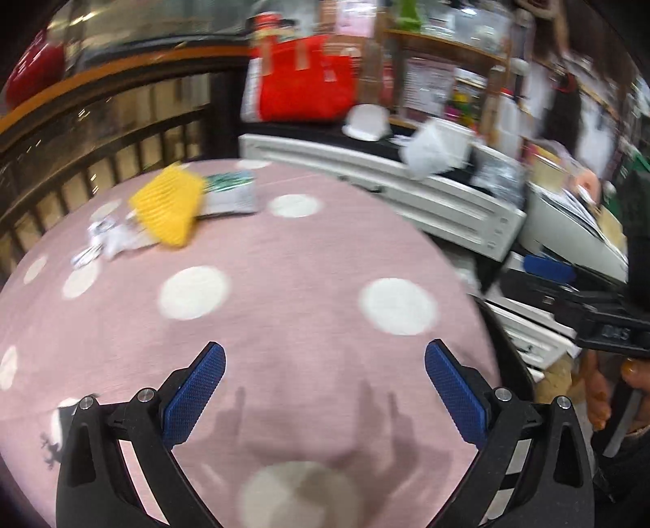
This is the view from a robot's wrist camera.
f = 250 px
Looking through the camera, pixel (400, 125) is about 0.582 m away.
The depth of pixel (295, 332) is 0.191 m.
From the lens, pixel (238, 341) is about 0.180 m away.
